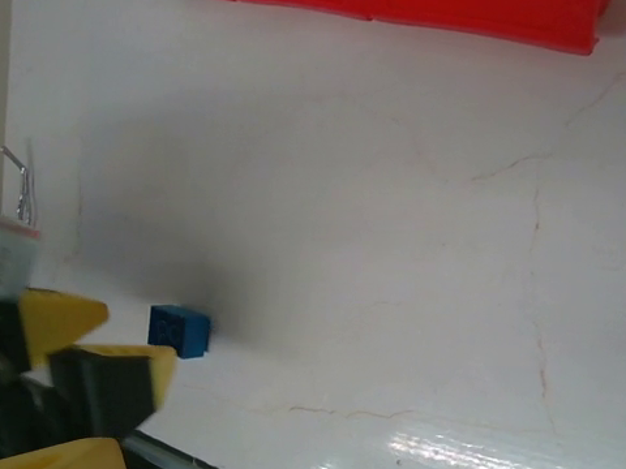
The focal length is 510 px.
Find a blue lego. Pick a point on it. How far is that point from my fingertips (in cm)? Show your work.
Where the fingertips would meet: at (377, 465), depth ~ 9.4 cm
Blue lego: at (178, 327), depth ~ 38.3 cm
Forward = object depth - fingertip depth = 38.3 - 9.4 = 28.9 cm
Right of the fingertips ~ -14.5 cm
Down from the fingertips ~ 0.0 cm
Total distance = sqrt(forward**2 + right**2 + down**2) = sqrt(28.9**2 + (-14.5)**2 + 0.0**2) = 32.3 cm
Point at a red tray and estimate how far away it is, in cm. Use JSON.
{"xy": [548, 8], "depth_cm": 21.2}
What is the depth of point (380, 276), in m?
0.305
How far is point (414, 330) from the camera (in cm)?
29.2
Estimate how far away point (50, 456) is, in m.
0.083
